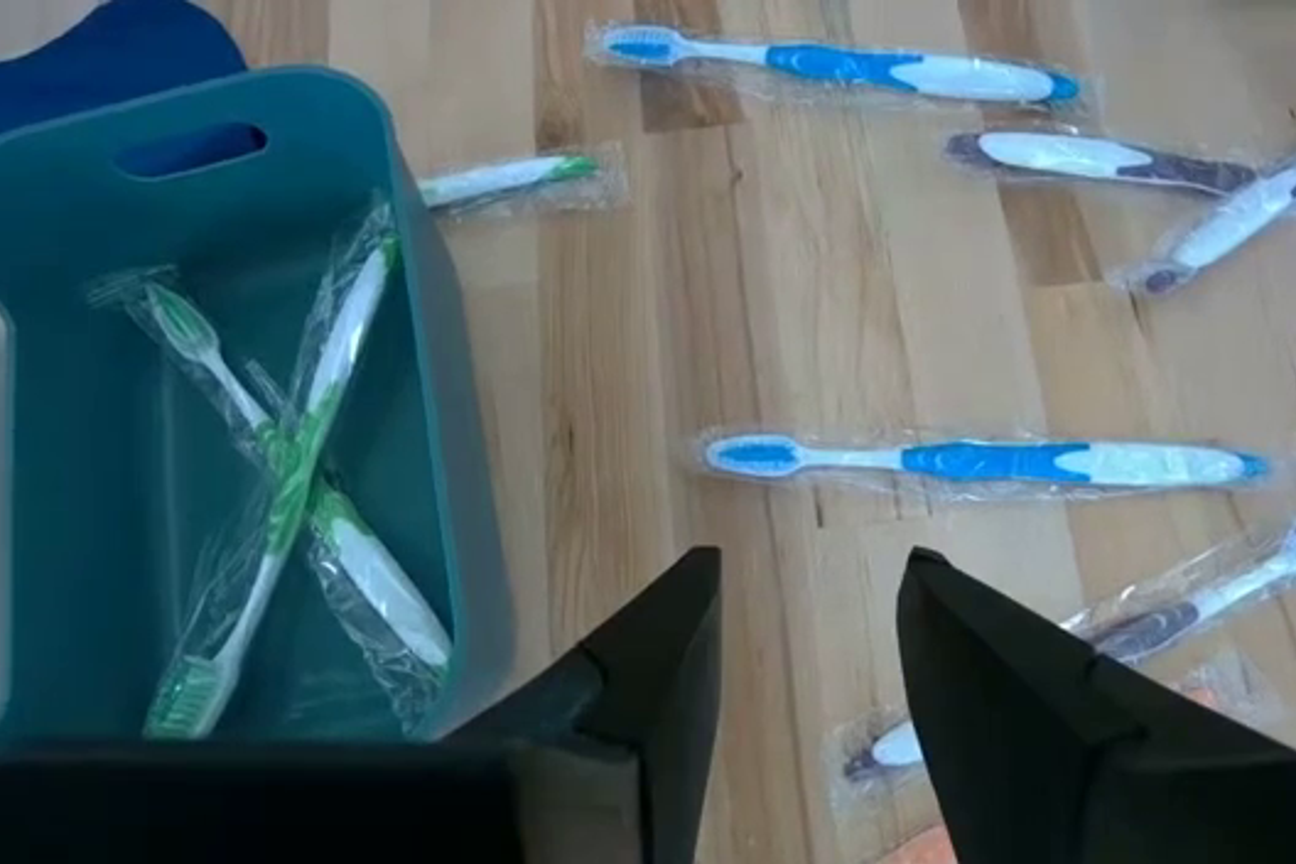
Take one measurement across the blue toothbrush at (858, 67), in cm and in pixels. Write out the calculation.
Physical size ≈ 19.0 cm
Opposite edges: (597, 41), (1078, 89)
Size in pixels = √((1078 - 597)² + (89 - 41)²) = 483 px
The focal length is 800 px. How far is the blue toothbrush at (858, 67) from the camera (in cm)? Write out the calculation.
Distance from the camera = focal length · physical size / size in pixels = 800 · 19.0 / 483 = 31.5 cm
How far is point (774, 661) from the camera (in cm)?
25.7
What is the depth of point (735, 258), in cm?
29.6
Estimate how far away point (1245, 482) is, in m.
0.263
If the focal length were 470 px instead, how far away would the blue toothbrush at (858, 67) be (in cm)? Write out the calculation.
Distance from the camera = focal length · physical size / size in pixels = 470 · 19.0 / 483 = 18.5 cm
